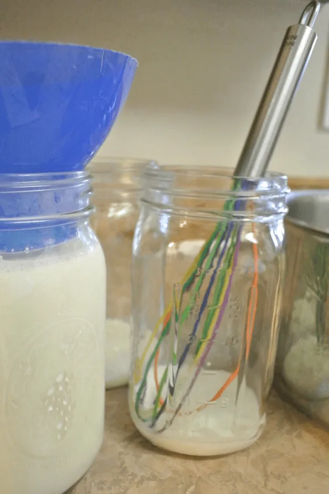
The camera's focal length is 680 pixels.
What's the minimum gripper opening that fits around the glass mason jar near (206, 308) in centimetres? Answer in JSON. Answer: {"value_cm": 8.8}
Give an estimate of the overall length of the glass mason jar near (206, 308). Give it in centimetres. Answer in JSON. Answer: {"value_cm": 17.2}
